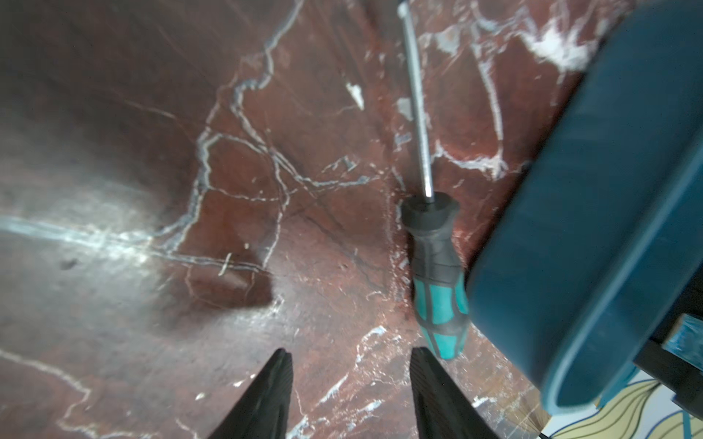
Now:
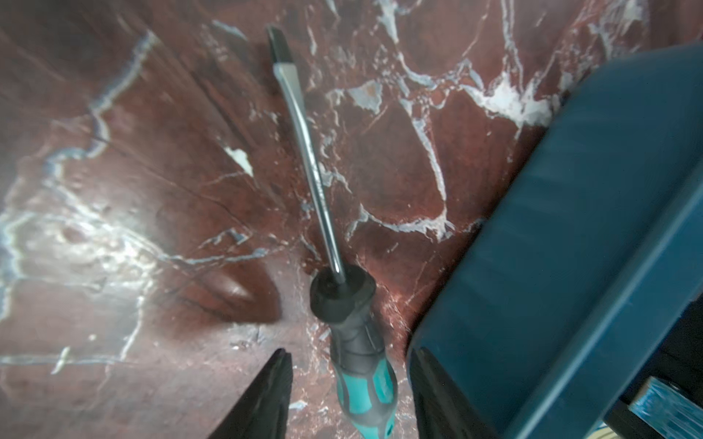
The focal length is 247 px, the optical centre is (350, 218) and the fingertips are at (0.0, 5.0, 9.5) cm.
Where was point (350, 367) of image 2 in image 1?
[438, 277]
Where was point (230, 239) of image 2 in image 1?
[344, 165]
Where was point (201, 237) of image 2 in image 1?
[325, 162]
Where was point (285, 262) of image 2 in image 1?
[380, 190]
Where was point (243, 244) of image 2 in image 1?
[352, 171]
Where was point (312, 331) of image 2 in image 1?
[394, 259]
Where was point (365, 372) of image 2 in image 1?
[449, 282]
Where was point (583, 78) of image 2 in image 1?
[617, 24]
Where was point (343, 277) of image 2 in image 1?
[431, 198]
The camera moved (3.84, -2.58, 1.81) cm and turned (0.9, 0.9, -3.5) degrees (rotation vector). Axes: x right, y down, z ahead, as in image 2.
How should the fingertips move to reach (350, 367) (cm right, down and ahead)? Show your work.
In image 1: (438, 277)
Lens distortion: small
With the camera's turn undone = (438, 277) rotated by (-0.9, -0.9, 3.5) degrees = (430, 286)
Parallax in y = 286 − 367 = -81 px
Pixels from centre = 286 − 218 = 68 px
Depth = (focal length × move down − pixels from centre × move ahead) ÷ parallax = (247 × (-2.58) − 68 × 1.81) ÷ (-81) = (-637.26 − 123.08) ÷ (-81) = -760.34 ÷ (-81) = 9.4 cm
Right of the camera ≈ 0.0 cm
Down from the camera ≈ 5.3 cm
Offset = (right, down, depth) − fingertips = (0.0, 5.3, 9.4) − (0.0, 5.0, 9.5) = (0.0, 0.3, -0.1) cm
If I closed now, would that point be between the fingertips? yes
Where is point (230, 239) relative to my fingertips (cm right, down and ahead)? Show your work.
In image 1: (344, 165)
Lens distortion: small
With the camera's turn undone = (344, 165) rotated by (-0.9, -0.9, 3.5) degrees = (343, 169)
Parallax in x = 343 − 230 = 113 px
Pixels from centre = 343 − 350 = -7 px
Depth = (focal length × move right − pixels from centre × move ahead) ÷ parallax = (247 × 3.84 − (-7) × 1.81) ÷ 113 = (948.48 − (-12.67)) ÷ 113 = 961.15 ÷ 113 = 8.5 cm
Right of the camera = (x − centre x) × depth ÷ focal length = (230 − 350) × 8.5 ÷ 247 = -4.1 cm
Down from the camera = (y − centre y) × depth ÷ focal length = (239 − 218) × 8.5 ÷ 247 = 0.7 cm
Offset = (right, down, depth) − fingertips = (-4.1, 0.7, 8.5) − (0.0, 5.0, 9.5) = (-4.1, -4.3, -1.0) cm
If I closed now, would that point be between the fingertips? no
